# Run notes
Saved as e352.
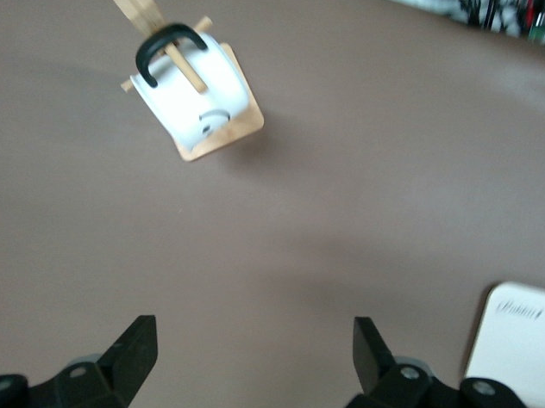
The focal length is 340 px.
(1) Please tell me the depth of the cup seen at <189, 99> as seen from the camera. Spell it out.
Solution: thirty-one centimetres
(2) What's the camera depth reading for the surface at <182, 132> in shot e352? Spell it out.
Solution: thirty-three centimetres
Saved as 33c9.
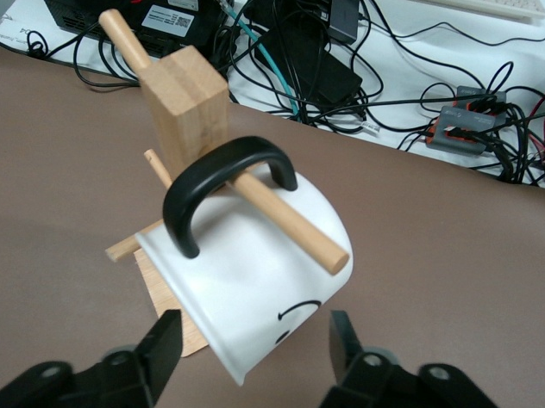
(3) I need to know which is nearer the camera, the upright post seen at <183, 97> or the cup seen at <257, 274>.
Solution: the upright post
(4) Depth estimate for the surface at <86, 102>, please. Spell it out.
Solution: fifty-one centimetres
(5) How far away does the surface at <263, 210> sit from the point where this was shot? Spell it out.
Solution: thirteen centimetres
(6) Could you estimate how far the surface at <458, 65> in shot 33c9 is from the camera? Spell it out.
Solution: sixty-five centimetres
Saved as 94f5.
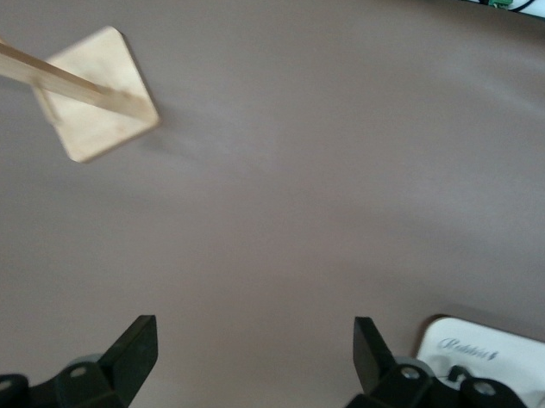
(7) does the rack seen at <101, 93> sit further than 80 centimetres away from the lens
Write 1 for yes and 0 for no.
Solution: 0
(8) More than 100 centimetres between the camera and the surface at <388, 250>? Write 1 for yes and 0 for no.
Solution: 0
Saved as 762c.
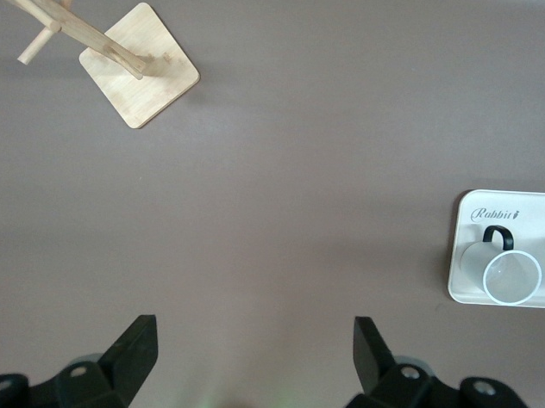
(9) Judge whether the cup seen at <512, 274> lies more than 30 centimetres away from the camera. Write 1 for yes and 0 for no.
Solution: 1
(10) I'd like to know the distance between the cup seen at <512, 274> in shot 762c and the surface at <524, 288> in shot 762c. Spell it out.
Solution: four centimetres
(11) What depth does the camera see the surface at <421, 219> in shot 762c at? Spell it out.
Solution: sixty-two centimetres
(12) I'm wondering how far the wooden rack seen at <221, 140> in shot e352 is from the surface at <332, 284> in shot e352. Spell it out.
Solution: thirty-three centimetres
